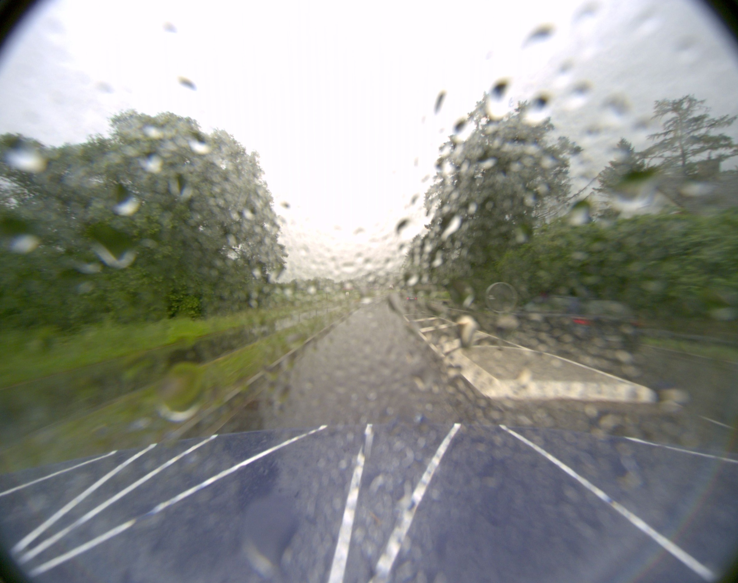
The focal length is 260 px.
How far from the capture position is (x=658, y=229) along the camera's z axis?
30.0ft

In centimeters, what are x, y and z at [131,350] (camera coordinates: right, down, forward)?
(-671, 158, 728)

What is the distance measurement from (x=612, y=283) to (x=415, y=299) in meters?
20.7

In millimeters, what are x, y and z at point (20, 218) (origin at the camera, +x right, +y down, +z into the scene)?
(-30756, -6686, 22790)

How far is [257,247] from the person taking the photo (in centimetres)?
2623

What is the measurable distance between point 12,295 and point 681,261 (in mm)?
38894

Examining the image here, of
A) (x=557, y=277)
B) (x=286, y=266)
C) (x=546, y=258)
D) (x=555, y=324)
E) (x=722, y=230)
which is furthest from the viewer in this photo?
(x=286, y=266)

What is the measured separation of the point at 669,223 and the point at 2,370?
1854 centimetres

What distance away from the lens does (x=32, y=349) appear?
574 centimetres

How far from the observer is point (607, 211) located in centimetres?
3073

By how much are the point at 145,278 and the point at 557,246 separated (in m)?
26.3

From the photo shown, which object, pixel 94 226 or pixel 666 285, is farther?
pixel 94 226

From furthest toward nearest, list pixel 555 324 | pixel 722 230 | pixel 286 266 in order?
pixel 286 266, pixel 722 230, pixel 555 324

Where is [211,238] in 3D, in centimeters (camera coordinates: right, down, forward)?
(-1307, -454, 2128)

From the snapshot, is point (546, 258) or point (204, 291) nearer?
point (546, 258)

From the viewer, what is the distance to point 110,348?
714 centimetres

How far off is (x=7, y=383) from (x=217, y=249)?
839 inches

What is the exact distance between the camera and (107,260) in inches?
747

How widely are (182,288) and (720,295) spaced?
27663mm

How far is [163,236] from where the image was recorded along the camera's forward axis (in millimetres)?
18896

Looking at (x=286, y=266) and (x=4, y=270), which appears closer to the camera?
(x=4, y=270)

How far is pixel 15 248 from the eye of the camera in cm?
1958

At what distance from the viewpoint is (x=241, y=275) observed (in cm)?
2229
